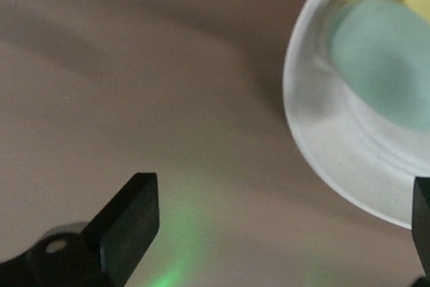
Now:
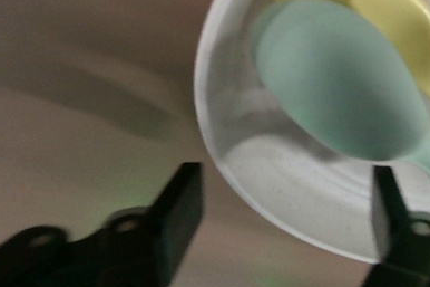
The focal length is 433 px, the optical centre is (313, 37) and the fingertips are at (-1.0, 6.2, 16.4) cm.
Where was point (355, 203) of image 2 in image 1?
[403, 179]
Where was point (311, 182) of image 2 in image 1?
[366, 157]
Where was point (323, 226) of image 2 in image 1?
[376, 196]
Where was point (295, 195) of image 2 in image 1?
[353, 168]
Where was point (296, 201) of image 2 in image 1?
[354, 173]
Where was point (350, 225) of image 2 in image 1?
[398, 197]
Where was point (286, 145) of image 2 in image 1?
[348, 124]
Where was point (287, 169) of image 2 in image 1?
[347, 144]
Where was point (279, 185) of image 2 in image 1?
[339, 157]
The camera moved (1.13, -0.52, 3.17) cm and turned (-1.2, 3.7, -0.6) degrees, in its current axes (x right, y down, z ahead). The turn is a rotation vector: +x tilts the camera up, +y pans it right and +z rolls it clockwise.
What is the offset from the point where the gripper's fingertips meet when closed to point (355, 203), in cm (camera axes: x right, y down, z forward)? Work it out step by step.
Same point in image 1: (403, 179)
Lens distortion: small
Without the rotation = (403, 179) rotated by (1.2, -3.7, 0.6) degrees = (372, 168)
Shift in y = 168 − 203 = -35 px
Pixels from centre = 168 − 37 = 131 px
Depth = (focal length × move down − pixels from centre × move ahead) / shift = (433 × (-0.52) − 131 × 3.17) / (-35) = (-225.16 − 415.27) / (-35) = -640.43 / (-35) = 18.3 cm
Right of the camera = (x − centre x) × depth / focal length = (355 − 313) × 18.3 / 433 = 1.8 cm
Down from the camera = (y − centre y) × depth / focal length = (203 − 37) × 18.3 / 433 = 7.0 cm
From the fingertips = (right, down, depth) − fingertips = (1.8, 7.0, 18.3) − (-1.0, 6.2, 16.4) = (2.8, 0.8, 1.9) cm
Between the fingers? no
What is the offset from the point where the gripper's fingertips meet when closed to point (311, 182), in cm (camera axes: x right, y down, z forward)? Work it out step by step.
Same point in image 1: (366, 157)
Lens distortion: small
Without the rotation = (366, 157) rotated by (1.2, -3.7, 0.6) degrees = (336, 147)
Shift in y = 147 − 182 = -35 px
Pixels from centre = 147 − 37 = 110 px
Depth = (focal length × move down − pixels from centre × move ahead) / shift = (433 × (-0.52) − 110 × 3.17) / (-35) = (-225.16 − 348.7) / (-35) = -573.86 / (-35) = 16.4 cm
Right of the camera = (x − centre x) × depth / focal length = (311 − 313) × 16.4 / 433 = -0.1 cm
Down from the camera = (y − centre y) × depth / focal length = (182 − 37) × 16.4 / 433 = 5.5 cm
From the fingertips = (right, down, depth) − fingertips = (-0.1, 5.5, 16.4) − (-1.0, 6.2, 16.4) = (0.9, -0.7, 0.0) cm
Between the fingers? yes
